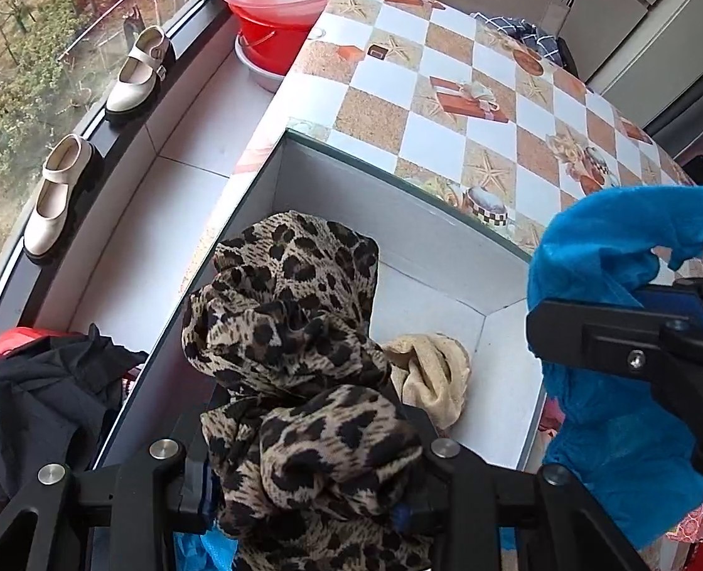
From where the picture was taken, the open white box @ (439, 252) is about 26.1 cm away.
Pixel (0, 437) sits 28.0 cm from the camera.
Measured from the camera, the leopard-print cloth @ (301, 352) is 8.6 cm away.
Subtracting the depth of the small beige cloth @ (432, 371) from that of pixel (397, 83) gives 14.1 cm.
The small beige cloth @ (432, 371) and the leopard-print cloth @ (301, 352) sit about 15.5 cm from each other.
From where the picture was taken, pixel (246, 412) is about 8.5 cm away.
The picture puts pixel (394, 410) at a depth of 8.0 cm.
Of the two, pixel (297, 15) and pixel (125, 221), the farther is pixel (125, 221).
